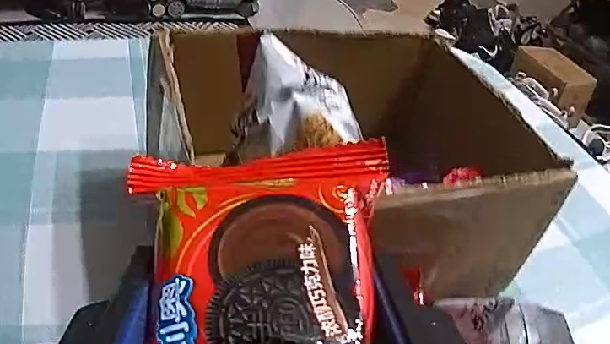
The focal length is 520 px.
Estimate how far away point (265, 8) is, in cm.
201.9
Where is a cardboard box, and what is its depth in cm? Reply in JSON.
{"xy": [412, 95], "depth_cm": 39.1}
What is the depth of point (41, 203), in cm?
32.9
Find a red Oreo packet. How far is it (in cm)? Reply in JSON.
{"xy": [262, 277], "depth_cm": 10.4}
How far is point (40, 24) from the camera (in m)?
1.628
